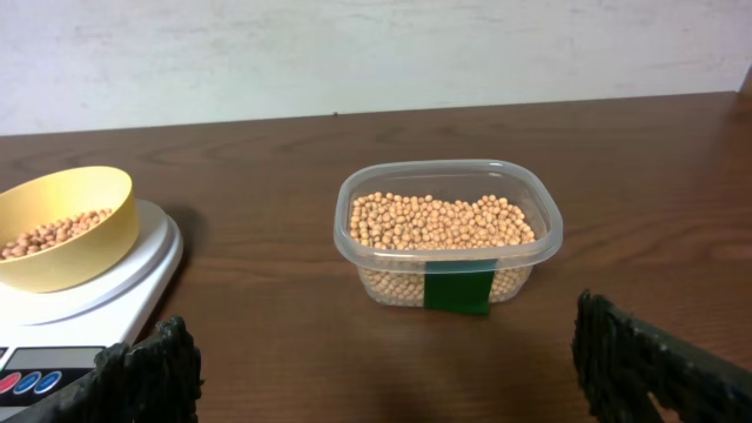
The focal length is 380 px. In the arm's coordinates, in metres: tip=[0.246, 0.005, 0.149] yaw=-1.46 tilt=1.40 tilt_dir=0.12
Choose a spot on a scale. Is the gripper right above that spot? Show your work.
Scale: at (61, 324)
Where the gripper would land: below the picture
Gap right in the picture ≈ -0.234 m
Gap up in the picture ≈ 0.120 m
Picture right, in the arm's axes = (cos(yaw), sin(yaw)) = (cos(-1.46), sin(-1.46)) = (0.111, -0.994)
Picture up, in the arm's axes = (-sin(yaw), cos(yaw)) = (0.994, 0.111)
Move = gap right × picture right + gap up × picture up = -0.234 × (0.111, -0.994) + 0.120 × (0.994, 0.111) = (0.093, 0.246) m
New position = tip + move = (0.246, 0.005) + (0.093, 0.246) = (0.339, 0.251) m
Distance to move = √(0.093² + 0.246²) = 0.263 m
Lined up (within 0.02 m)? 0.263 ≥ 0.02, so no
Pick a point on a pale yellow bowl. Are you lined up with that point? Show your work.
Pale yellow bowl: at (74, 192)
Where the gripper would land: below the picture
Gap right in the picture ≈ -0.271 m
Gap up in the picture ≈ 0.225 m
Picture right, in the arm's axes = (cos(yaw), sin(yaw)) = (cos(-1.46), sin(-1.46)) = (0.111, -0.994)
Picture up, in the arm's axes = (-sin(yaw), cos(yaw)) = (0.994, 0.111)
Move = gap right × picture right + gap up × picture up = -0.271 × (0.111, -0.994) + 0.225 × (0.994, 0.111) = (0.194, 0.294) m
New position = tip + move = (0.246, 0.005) + (0.194, 0.294) = (0.440, 0.299) m
Distance to move = √(0.194² + 0.294²) = 0.352 m
Lined up (within 0.02 m)? 0.352 ≥ 0.02, so no
